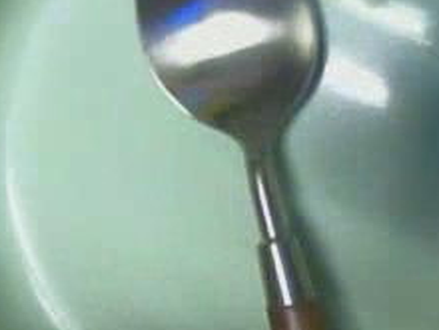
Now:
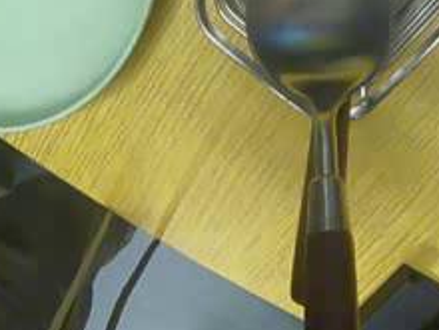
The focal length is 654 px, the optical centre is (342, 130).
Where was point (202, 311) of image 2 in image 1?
out of view
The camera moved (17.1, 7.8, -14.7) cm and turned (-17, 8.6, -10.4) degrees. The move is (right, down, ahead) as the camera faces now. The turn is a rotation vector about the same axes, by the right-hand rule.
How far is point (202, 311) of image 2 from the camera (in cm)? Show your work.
In image 1: out of view, so can't triangulate
Estimated depth ≈ 108.6 cm
